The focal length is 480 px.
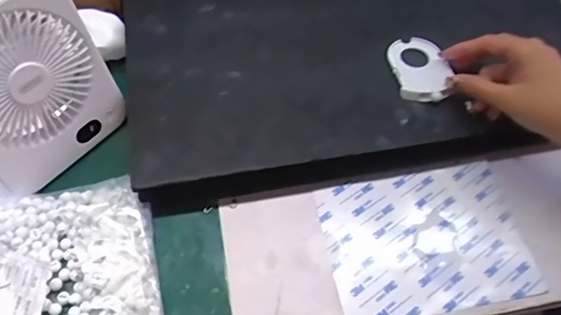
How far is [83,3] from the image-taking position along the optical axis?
1.695 feet

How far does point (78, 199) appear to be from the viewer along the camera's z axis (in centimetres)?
42.8

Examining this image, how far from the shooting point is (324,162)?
1.420 feet

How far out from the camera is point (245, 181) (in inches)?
16.90

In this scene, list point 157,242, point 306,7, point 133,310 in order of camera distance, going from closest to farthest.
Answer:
point 133,310, point 157,242, point 306,7

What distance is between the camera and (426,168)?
47.6 centimetres

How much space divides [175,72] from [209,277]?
0.202 meters

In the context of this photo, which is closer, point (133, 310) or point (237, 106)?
point (133, 310)

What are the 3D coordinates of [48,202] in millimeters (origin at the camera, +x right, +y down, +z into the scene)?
(-205, 40, 423)

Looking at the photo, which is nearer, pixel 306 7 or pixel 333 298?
pixel 333 298

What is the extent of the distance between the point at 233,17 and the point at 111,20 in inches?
5.17

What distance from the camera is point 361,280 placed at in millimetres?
407

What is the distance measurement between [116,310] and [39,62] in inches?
8.18

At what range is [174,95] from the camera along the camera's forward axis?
1.489 ft

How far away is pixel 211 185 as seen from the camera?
42.4 centimetres

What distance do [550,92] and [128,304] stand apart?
1.254 ft

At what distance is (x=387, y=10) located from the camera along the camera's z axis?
2.217 ft

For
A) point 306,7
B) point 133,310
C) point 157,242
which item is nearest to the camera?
point 133,310

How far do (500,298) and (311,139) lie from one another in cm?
20.8

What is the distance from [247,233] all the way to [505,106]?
0.831 feet

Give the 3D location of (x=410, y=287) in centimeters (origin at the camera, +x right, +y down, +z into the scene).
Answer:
(11.0, 11.0, 40.5)

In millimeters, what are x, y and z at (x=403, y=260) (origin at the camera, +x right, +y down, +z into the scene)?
(107, 90, 417)

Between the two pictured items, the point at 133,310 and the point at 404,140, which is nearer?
the point at 133,310
